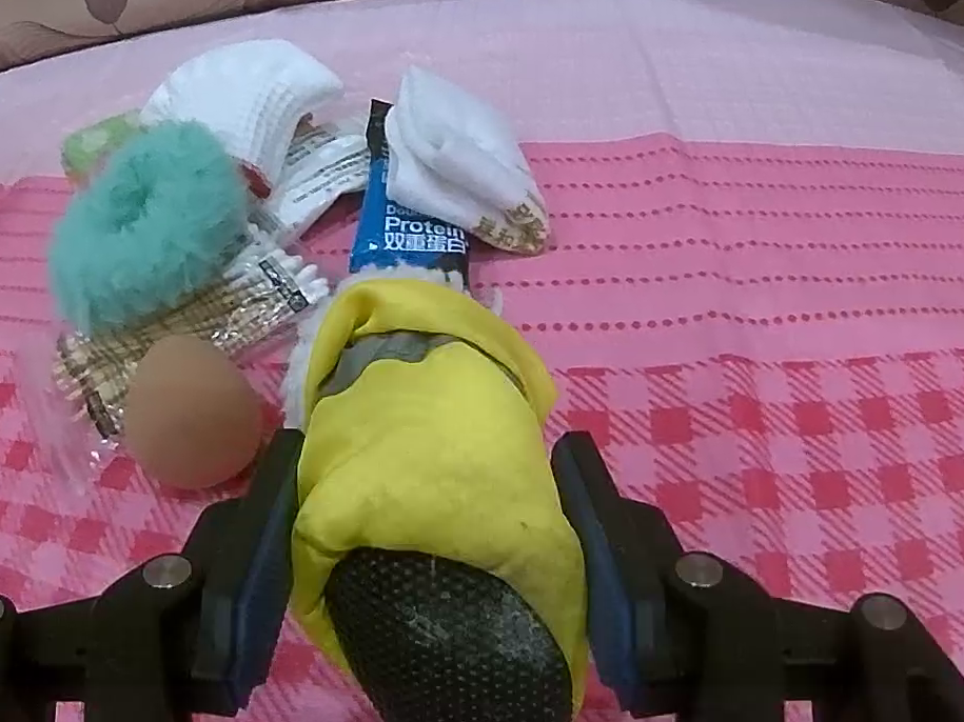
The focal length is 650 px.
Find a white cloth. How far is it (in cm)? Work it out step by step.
Position in the image: (456, 162)
Opposite edges: (385, 125), (540, 194)
Apparent size = √((540 - 385)² + (194 - 125)²) = 170 px
Real size ≈ 6.5 cm
Depth = focal length · real size / apparent size = 650 · 6.5 / 170 = 24.9 cm
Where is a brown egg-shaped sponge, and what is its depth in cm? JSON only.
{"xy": [193, 409], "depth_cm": 17.5}
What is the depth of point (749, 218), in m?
0.247
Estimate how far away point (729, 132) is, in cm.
29.1
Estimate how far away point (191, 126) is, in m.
0.232
